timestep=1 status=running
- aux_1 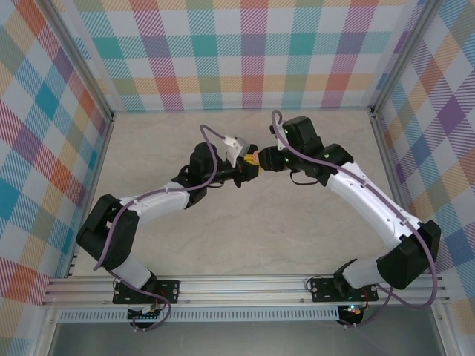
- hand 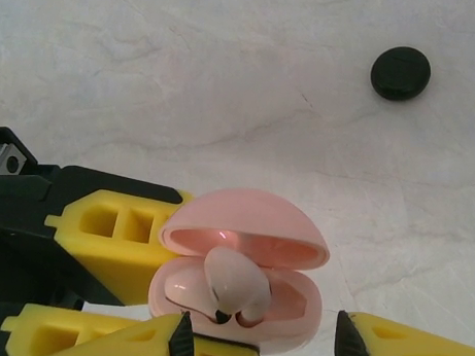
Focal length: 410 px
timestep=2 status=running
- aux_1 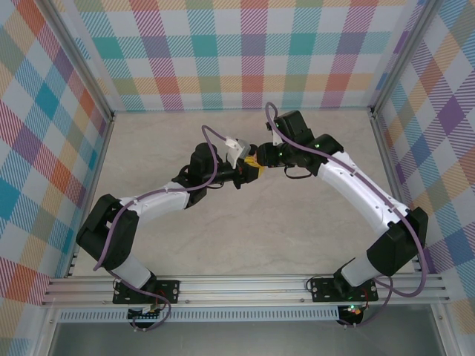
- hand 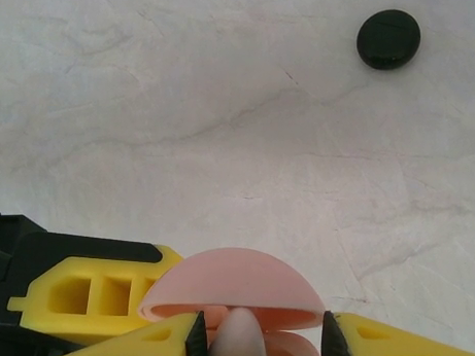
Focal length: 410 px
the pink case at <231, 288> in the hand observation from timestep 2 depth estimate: 9.6 cm
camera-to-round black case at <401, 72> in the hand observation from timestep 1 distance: 34.5 cm
